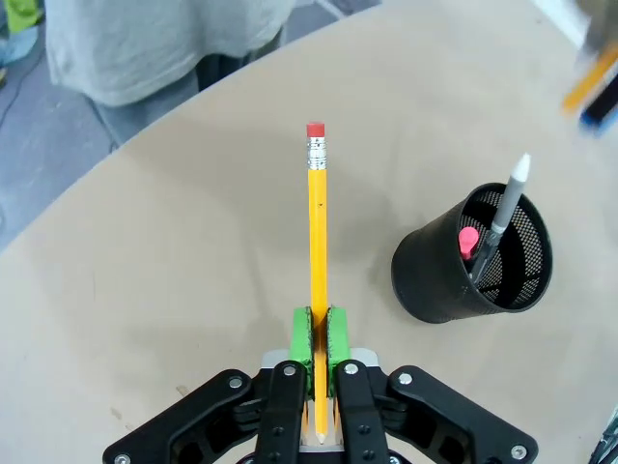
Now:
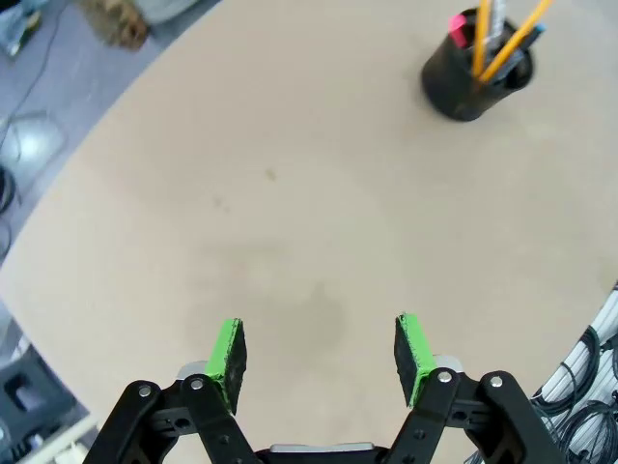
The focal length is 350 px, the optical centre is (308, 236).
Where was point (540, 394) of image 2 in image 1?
out of view
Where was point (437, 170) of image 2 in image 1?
hidden
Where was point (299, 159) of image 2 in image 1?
hidden
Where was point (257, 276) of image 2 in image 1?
out of view
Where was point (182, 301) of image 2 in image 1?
out of view
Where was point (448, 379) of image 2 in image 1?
on the gripper
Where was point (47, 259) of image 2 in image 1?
out of view
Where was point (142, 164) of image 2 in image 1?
[30, 345]
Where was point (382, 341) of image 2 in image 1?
out of view
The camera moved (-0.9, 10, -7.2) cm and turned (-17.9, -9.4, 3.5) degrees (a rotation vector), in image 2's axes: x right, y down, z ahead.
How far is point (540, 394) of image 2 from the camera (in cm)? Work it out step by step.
In image 1: out of view, so can't triangulate
Depth by eye ≈ 47.3 cm
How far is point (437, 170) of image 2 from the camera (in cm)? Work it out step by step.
In image 1: hidden, so can't triangulate
Depth by eye ≈ 32.7 cm
